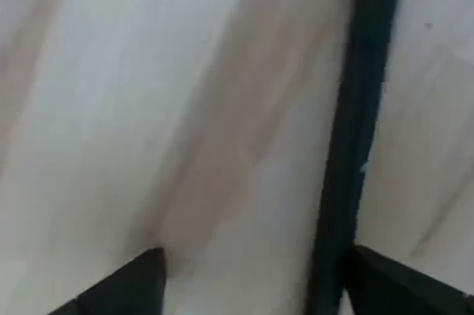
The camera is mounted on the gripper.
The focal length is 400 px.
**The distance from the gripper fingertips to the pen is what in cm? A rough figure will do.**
4

